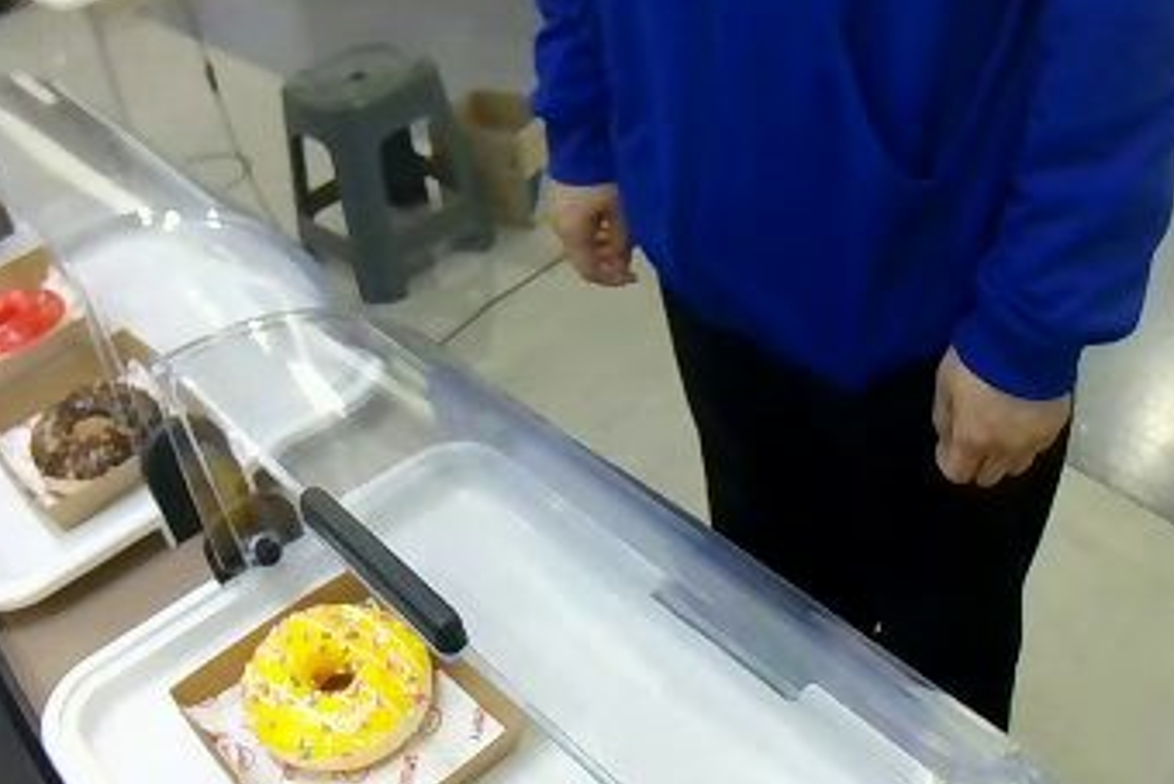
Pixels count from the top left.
(1) Going by the picture, should the yellow donut be shifted right or left to make it less off-centre?
Solution: Right.
(2) Which way should the yellow donut slide to get farther from the centre of the photo, right or left?
Solution: Left.
